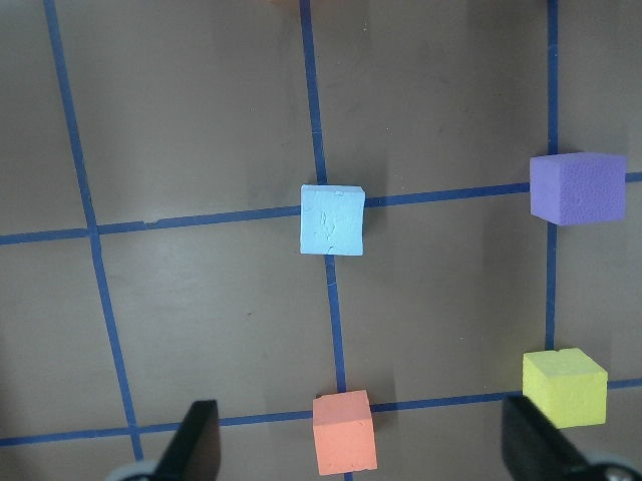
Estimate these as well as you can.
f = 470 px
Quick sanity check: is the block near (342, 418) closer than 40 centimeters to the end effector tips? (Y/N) Y
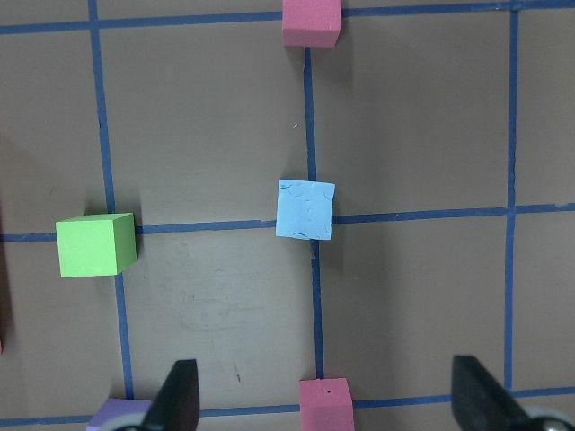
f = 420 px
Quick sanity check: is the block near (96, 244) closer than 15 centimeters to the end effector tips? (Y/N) N
